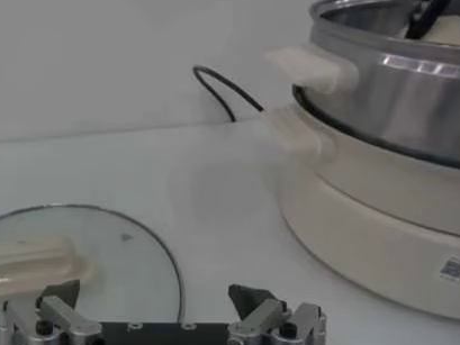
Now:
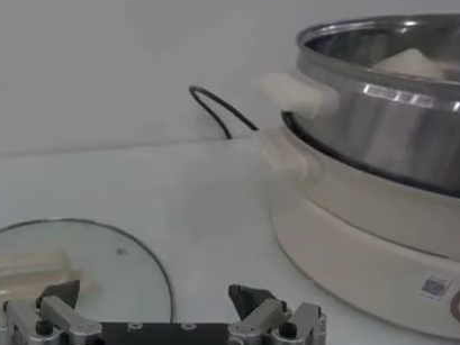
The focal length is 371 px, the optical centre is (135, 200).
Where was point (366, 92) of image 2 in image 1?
[386, 63]
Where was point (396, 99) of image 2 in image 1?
[418, 69]
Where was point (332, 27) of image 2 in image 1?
[346, 0]
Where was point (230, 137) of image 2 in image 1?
[234, 119]
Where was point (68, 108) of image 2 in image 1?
[67, 91]
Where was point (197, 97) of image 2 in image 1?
[200, 77]
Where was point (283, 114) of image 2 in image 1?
[295, 90]
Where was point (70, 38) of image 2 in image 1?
[69, 18]
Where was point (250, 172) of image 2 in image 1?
[256, 155]
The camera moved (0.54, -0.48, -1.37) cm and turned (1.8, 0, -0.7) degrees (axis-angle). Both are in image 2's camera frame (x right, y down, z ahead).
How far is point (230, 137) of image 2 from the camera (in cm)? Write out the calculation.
In image 1: (234, 119)
Lens distortion: small
With the camera's turn undone = (234, 119) rotated by (-1.8, 0, 0.7) degrees = (234, 132)
Shift in y = 132 - 137 = -5 px, too small to triangulate
Depth: about 68.1 cm
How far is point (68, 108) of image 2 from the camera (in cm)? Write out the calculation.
In image 1: (67, 91)
Lens distortion: small
With the camera's turn undone = (67, 91) rotated by (-1.8, 0, 0.7) degrees = (69, 103)
Shift in y = 103 - 108 = -5 px, too small to triangulate
Depth: about 61.6 cm
